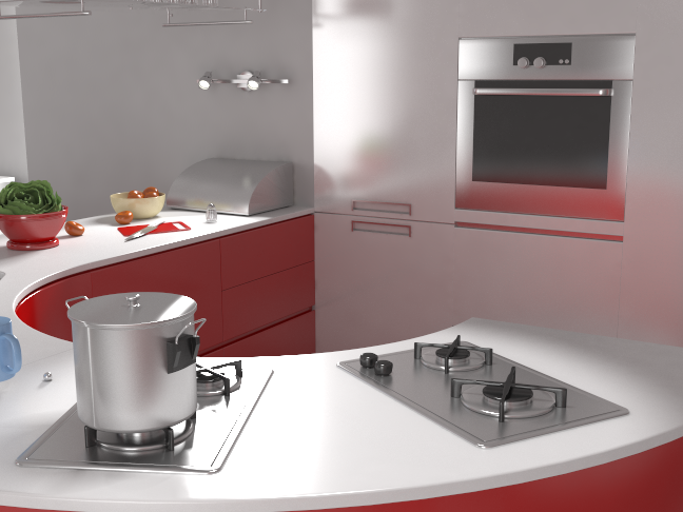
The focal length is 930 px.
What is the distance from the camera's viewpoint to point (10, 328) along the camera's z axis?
161cm

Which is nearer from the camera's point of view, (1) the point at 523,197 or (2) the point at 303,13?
(1) the point at 523,197

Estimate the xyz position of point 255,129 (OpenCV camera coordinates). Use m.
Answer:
(-0.35, -0.51, 3.77)

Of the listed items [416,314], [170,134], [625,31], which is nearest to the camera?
[625,31]

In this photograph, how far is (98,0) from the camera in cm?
279

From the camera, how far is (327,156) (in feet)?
11.9

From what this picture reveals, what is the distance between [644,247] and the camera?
3.06 m

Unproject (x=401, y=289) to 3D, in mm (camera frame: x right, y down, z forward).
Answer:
(225, 126, 3550)

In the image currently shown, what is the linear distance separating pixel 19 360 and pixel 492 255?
2067 millimetres

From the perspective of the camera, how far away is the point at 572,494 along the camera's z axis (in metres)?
1.35

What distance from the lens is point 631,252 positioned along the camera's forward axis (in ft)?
10.1

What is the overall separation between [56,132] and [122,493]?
3422 millimetres

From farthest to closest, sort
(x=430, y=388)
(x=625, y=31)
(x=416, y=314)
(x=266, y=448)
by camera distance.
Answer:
1. (x=416, y=314)
2. (x=625, y=31)
3. (x=430, y=388)
4. (x=266, y=448)

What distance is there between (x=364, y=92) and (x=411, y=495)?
2.42m

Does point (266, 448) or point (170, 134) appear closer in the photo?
point (266, 448)

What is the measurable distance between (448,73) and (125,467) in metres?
2.31

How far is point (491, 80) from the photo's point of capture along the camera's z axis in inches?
127

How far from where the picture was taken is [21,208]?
284 centimetres

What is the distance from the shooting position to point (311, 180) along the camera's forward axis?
145 inches

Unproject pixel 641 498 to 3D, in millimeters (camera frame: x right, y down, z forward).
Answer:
(455, 369, 1427)

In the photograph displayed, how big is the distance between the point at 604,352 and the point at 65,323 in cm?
150

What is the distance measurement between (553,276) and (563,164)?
1.26ft

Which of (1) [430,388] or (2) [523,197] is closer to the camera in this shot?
(1) [430,388]
